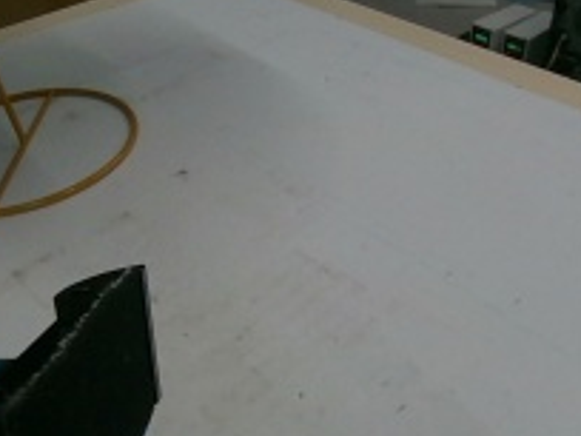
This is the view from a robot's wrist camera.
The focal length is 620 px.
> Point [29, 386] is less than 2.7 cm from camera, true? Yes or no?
no
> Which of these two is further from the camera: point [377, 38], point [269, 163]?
point [377, 38]
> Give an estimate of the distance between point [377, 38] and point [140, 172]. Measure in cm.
25.9 cm
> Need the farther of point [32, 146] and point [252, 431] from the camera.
point [32, 146]
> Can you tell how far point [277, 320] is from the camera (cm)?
30.5 cm
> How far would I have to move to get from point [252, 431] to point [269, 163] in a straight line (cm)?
20.1 cm
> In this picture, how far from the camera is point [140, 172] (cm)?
41.8 cm
